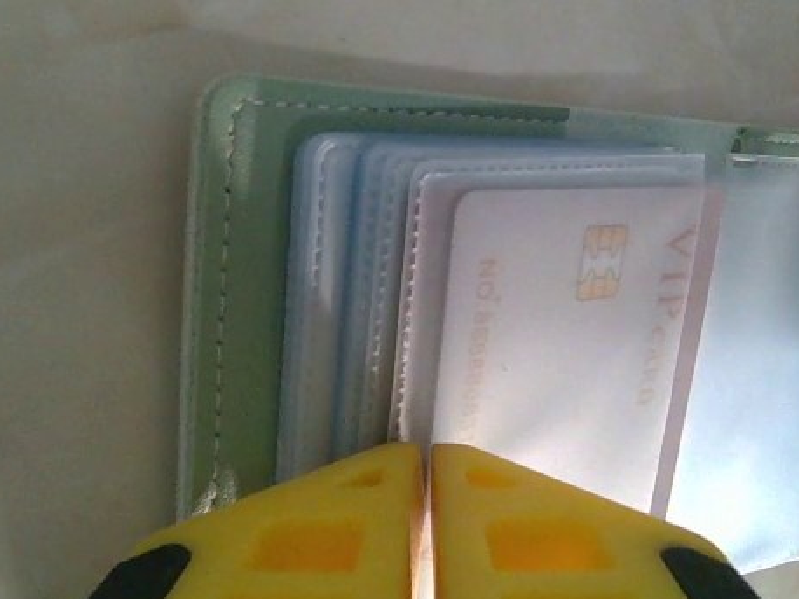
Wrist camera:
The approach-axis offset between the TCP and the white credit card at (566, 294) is 0.5 inches.
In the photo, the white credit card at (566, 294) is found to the right of the gripper.
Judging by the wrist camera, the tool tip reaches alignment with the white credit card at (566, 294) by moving up.
